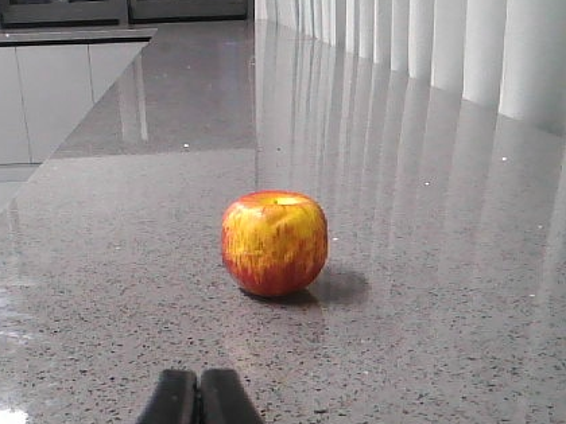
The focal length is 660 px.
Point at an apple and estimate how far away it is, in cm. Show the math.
Position in the image: (275, 241)
Endpoints: (221, 244), (328, 244)
Apparent size = 328 - 221 = 107 px
Physical size ≈ 7.0 cm
Distance = focal length · physical size / apparent size = 660 · 7.0 / 107 = 43.2 cm
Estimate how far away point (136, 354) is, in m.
0.385
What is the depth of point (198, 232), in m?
0.583
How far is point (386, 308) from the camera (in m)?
0.425
